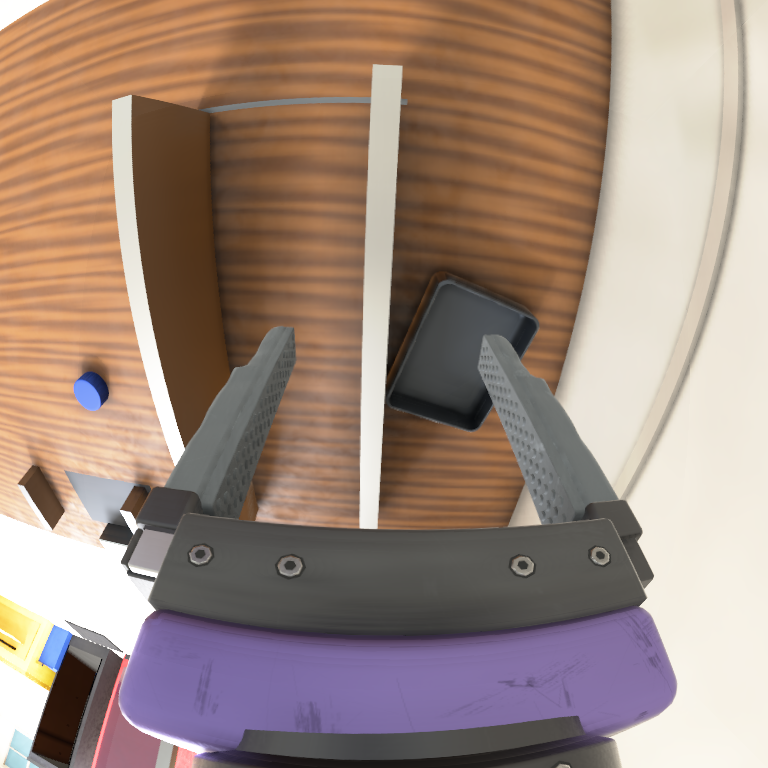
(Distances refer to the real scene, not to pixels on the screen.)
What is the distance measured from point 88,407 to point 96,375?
4.3 cm

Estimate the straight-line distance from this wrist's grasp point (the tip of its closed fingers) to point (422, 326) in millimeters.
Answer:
189

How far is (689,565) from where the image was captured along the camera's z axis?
0.170 metres

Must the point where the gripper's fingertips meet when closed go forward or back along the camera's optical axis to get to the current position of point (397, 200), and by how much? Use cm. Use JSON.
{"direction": "forward", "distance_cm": 12.9}

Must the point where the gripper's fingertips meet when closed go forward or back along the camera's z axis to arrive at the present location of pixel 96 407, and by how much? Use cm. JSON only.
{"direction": "forward", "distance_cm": 20.9}

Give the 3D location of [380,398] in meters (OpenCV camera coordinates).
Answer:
(-0.002, 0.009, 0.253)

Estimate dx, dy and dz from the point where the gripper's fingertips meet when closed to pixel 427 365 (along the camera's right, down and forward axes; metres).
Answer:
(0.040, -0.002, 0.203)

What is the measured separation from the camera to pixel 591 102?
24.3 centimetres

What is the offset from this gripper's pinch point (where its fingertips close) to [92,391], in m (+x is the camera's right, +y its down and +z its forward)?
(-0.342, 0.025, 0.198)

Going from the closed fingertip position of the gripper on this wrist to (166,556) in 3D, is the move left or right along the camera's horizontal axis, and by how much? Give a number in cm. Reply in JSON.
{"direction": "left", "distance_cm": 3.8}

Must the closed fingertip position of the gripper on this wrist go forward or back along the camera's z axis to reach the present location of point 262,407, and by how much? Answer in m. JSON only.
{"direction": "back", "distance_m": 0.052}

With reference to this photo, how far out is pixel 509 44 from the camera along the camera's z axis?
0.222 metres

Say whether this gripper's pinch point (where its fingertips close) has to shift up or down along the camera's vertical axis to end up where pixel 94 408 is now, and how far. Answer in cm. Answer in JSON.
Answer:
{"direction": "down", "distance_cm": 4.5}

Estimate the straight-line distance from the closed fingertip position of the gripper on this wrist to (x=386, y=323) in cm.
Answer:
6.2

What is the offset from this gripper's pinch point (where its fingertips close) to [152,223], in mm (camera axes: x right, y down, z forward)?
(-152, -88, 38)

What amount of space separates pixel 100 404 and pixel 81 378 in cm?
3.9

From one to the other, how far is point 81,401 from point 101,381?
41 millimetres

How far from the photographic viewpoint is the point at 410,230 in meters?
0.310

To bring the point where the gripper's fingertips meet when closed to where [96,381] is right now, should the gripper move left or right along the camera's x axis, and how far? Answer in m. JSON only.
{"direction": "left", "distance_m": 0.338}

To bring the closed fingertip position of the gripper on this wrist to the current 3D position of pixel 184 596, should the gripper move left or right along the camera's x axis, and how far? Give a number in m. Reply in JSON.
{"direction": "left", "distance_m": 0.032}
